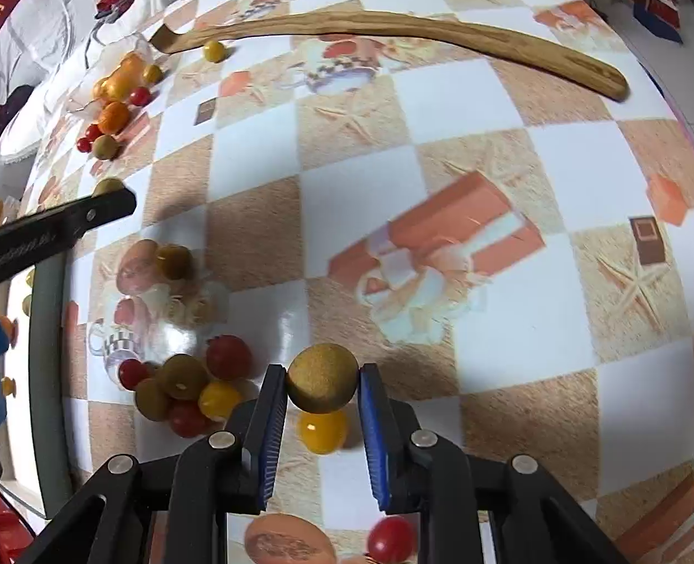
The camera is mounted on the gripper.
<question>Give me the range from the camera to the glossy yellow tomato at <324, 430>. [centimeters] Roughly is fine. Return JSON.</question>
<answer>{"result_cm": 13}</answer>
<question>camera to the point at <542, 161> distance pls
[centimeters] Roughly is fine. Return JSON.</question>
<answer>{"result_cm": 15}</answer>
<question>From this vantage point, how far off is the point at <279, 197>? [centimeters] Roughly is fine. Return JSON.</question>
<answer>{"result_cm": 19}</answer>
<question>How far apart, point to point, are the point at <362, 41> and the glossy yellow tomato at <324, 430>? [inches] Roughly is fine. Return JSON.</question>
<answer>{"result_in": 10}</answer>
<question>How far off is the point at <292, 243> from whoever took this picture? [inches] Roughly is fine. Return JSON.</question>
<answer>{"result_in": 7}</answer>
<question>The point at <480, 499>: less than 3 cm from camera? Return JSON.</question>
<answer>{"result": false}</answer>
